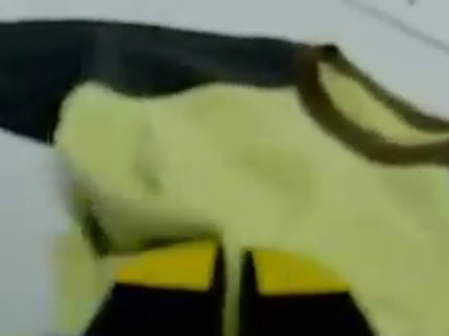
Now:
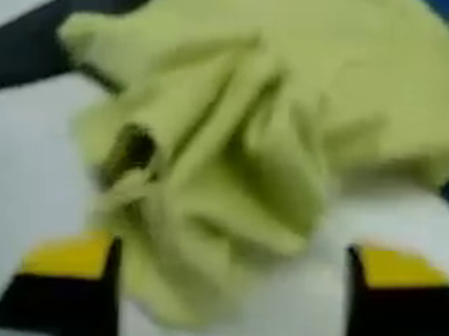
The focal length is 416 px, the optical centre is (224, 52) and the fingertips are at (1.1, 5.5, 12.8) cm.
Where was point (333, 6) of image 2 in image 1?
[378, 207]
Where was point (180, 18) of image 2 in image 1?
[205, 142]
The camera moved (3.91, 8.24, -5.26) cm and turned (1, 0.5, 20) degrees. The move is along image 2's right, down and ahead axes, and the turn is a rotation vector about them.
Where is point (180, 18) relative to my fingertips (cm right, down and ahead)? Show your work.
Same point in image 1: (205, 142)
Lens distortion: small
Corrected for the turn = (205, 142) rotated by (-1, -0.5, -20) degrees = (235, 151)
Parallax in y = 151 - 18 = 133 px
Pixels from centre = 151 - 52 = 99 px
Depth = (focal length * move down - pixels from centre * move ahead) / parallax = (416 * 8.24 - 99 * (-5.26)) / 133 = (3427.84 - (-520.74)) / 133 = 3948.58 / 133 = 29.7 cm
Right of the camera = (x - centre x) * depth / focal length = (180 - 224) * 29.7 / 416 = -3.1 cm
Down from the camera = (y - centre y) * depth / focal length = (18 - 52) * 29.7 / 416 = -2.4 cm
From the fingertips = (right, down, depth) - fingertips = (-3.1, -2.4, 29.7) - (1.1, 5.5, 12.8) = (-4.2, -7.9, 16.9) cm
Would the fingertips close on that exact spot? no
